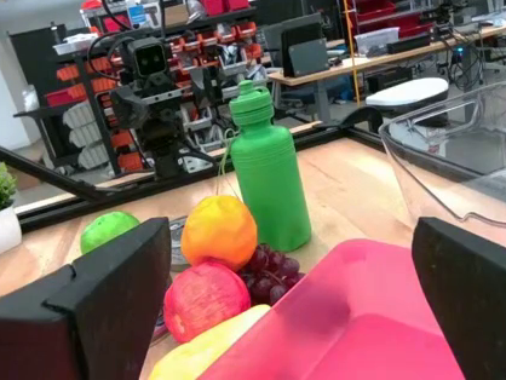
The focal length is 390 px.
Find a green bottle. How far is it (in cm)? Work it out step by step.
Location: (263, 151)
Endpoints: (236, 172), (295, 160)
Span in pixels = √((295 - 236)² + (172 - 160)²) = 60 px
True span ≈ 6.6 cm
Depth = focal length · true span / span in pixels = 390 · 6.6 / 60 = 42.9 cm
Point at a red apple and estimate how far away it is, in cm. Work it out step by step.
Location: (206, 297)
Endpoints: (165, 317), (239, 277)
Span in pixels = √((239 - 165)² + (317 - 277)²) = 84 px
True span ≈ 7.1 cm
Depth = focal length · true span / span in pixels = 390 · 7.1 / 84 = 33.0 cm
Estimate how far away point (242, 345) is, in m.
0.242
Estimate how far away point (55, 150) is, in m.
3.363
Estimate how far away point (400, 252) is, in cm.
28.1
